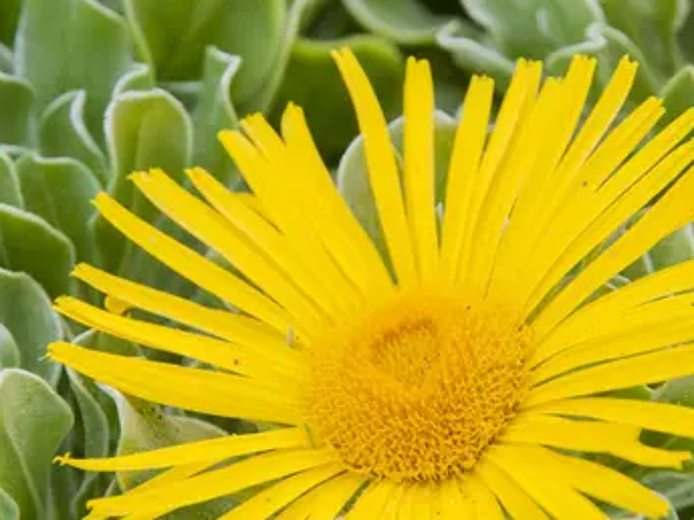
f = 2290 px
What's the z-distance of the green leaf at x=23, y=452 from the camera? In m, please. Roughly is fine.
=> 0.19 m
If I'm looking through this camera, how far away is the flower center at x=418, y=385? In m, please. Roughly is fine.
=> 0.19 m
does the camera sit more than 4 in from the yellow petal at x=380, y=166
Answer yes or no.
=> Yes
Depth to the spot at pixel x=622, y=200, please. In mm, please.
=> 184 mm
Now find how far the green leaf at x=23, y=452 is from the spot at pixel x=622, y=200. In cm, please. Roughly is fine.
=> 5 cm
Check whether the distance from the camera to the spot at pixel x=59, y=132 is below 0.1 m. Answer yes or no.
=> No
